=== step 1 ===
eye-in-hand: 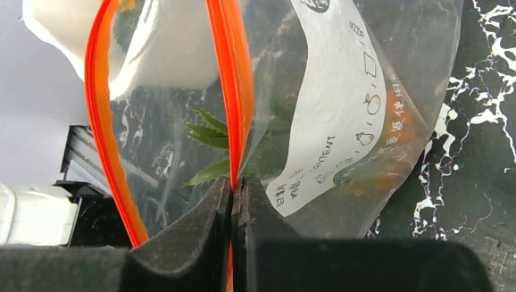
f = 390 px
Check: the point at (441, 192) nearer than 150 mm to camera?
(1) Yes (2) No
2
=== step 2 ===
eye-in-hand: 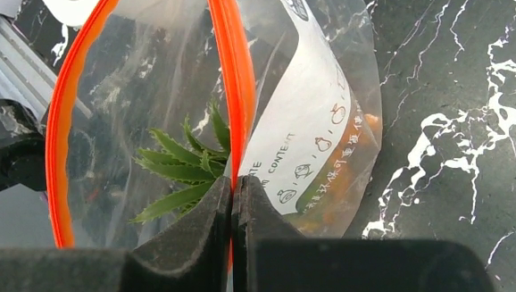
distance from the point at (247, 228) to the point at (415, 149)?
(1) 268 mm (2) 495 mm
1
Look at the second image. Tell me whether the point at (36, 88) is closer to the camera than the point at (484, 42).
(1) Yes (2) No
2
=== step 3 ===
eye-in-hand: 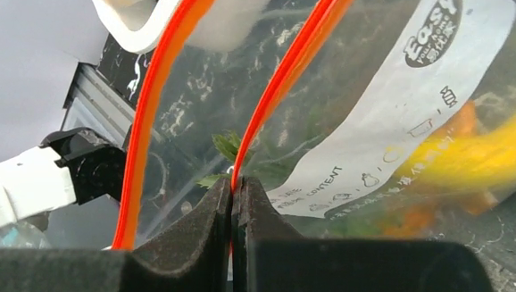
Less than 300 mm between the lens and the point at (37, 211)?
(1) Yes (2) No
2
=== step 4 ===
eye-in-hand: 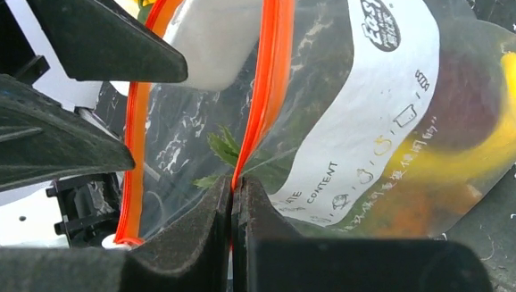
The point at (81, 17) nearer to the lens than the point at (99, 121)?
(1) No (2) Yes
2
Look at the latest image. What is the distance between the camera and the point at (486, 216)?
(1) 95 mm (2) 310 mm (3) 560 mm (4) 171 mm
2
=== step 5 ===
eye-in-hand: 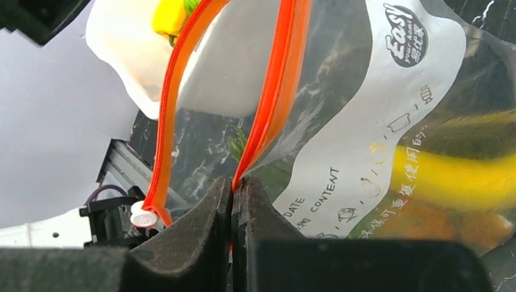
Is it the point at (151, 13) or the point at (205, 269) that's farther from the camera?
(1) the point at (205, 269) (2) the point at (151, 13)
2
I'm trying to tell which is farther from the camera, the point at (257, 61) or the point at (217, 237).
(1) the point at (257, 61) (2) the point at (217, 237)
1
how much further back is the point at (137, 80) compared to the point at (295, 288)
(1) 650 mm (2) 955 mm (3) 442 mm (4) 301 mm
3
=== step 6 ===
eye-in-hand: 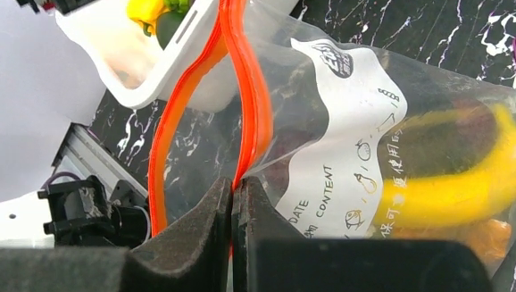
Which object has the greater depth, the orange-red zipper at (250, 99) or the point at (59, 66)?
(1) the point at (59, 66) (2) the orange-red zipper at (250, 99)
1
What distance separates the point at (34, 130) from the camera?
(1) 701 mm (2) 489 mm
1
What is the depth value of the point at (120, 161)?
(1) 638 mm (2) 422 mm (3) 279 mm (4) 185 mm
1
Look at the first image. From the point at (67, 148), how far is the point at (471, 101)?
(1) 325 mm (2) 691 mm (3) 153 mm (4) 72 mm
2
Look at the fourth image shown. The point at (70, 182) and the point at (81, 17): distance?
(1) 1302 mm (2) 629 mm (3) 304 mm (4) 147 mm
3
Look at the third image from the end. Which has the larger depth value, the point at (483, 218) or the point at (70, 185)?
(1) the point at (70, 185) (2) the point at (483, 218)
1
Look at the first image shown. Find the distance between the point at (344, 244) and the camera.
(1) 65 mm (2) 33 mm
2
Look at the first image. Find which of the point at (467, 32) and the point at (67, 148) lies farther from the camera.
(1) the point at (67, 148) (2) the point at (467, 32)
1
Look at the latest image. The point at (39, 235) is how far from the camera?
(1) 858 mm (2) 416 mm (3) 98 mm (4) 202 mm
2
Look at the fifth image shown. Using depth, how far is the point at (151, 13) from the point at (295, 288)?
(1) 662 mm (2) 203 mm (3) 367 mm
1
